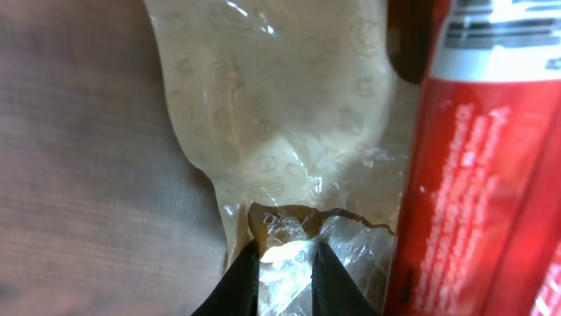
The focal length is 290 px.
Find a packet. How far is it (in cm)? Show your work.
Position in the image: (291, 115)
Edge pixels: (188, 157), (407, 157)
Span in the image = 407 − 188 = 219 px
Actual span ≈ 5.8 cm
Distance from the camera = focal length × actual span / span in the image = 290 × 5.8 / 219 = 7.7 cm
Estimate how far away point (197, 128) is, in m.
0.07
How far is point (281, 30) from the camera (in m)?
0.06
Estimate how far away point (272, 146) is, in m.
0.07
